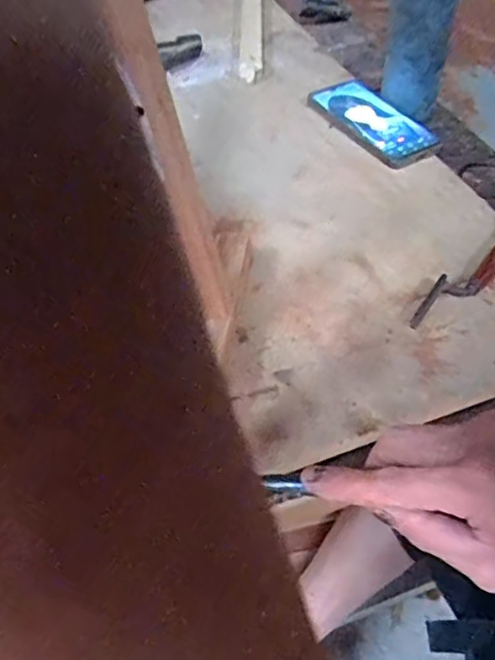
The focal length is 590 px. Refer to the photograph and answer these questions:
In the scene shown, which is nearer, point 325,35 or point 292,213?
point 292,213

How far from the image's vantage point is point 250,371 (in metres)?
0.466

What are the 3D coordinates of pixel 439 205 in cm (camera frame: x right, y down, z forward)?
(19.4, -12.3, 59.9)

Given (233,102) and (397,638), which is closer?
(233,102)

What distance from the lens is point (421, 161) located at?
65.5 centimetres

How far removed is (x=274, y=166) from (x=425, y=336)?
0.279 meters

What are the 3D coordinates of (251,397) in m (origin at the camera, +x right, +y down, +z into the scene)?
(0.004, 0.052, 0.451)

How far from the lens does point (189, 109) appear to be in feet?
2.391

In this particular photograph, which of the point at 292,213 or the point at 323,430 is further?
the point at 292,213

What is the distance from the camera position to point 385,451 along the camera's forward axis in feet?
1.043

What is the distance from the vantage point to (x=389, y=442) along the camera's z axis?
316 mm

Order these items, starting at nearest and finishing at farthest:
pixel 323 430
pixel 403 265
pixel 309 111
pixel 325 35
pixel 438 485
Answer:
pixel 438 485 < pixel 323 430 < pixel 403 265 < pixel 309 111 < pixel 325 35

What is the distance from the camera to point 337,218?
23.25 inches

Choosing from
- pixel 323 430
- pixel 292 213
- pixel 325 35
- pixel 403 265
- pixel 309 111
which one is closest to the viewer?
pixel 323 430

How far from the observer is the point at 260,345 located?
487 millimetres

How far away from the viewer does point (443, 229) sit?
1.899 ft

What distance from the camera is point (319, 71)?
795 millimetres

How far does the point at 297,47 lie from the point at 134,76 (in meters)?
0.591

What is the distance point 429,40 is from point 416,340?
37.9cm

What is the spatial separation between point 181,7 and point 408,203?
513 millimetres

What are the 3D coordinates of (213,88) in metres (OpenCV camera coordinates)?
(-0.040, -0.300, 0.773)

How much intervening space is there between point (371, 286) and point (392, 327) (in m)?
0.049

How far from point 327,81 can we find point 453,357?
452mm
